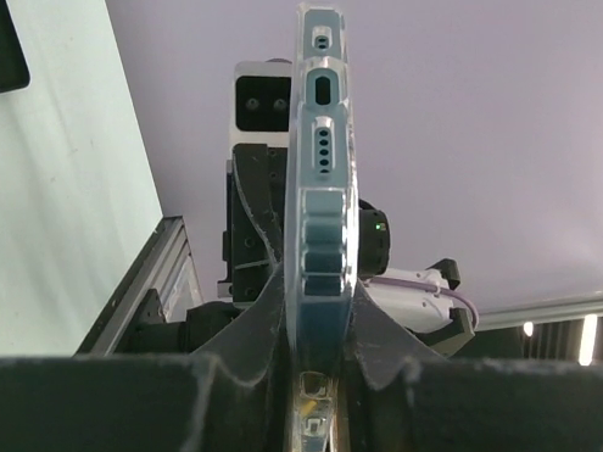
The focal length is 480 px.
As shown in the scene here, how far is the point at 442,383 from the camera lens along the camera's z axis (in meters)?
0.033

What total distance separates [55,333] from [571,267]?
0.924m

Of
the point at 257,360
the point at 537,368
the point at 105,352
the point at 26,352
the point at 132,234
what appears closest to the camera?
the point at 537,368

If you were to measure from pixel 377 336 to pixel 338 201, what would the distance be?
0.026 m

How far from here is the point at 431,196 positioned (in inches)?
34.37

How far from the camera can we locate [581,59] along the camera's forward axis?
764mm

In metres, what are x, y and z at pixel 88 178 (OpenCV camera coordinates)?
(-0.249, -0.056, 0.563)

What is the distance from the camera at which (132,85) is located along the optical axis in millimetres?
773

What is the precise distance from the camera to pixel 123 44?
2.443 ft

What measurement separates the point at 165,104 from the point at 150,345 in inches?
15.67

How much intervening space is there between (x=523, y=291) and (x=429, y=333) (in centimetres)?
56.9

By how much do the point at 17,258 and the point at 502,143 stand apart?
750 millimetres

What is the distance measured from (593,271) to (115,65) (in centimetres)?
96.4

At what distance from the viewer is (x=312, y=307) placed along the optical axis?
82 mm

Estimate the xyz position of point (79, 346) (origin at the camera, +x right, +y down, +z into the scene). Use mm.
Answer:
(-230, 125, 506)

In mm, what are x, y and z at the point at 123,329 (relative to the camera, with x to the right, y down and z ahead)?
(-216, 126, 589)

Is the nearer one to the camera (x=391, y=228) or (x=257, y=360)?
(x=257, y=360)

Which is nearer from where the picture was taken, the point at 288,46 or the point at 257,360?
the point at 257,360

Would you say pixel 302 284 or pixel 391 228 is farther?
pixel 391 228

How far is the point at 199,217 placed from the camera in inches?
34.87

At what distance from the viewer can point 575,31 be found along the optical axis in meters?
0.744

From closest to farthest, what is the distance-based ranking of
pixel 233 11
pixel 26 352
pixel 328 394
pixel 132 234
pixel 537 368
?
pixel 537 368, pixel 328 394, pixel 26 352, pixel 132 234, pixel 233 11

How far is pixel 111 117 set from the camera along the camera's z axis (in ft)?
2.111
